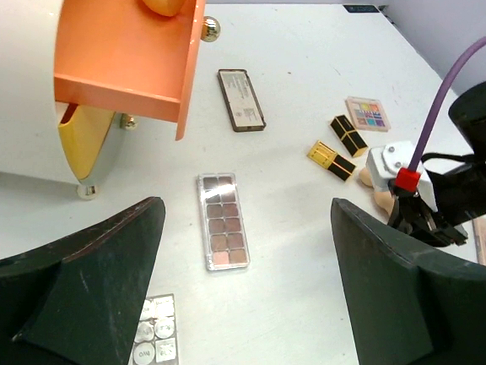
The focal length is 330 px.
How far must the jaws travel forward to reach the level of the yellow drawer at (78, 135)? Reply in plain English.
Approximately 4.3 in.
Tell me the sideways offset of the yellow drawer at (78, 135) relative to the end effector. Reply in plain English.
For the yellow drawer at (78, 135): 5.6 in to the left.
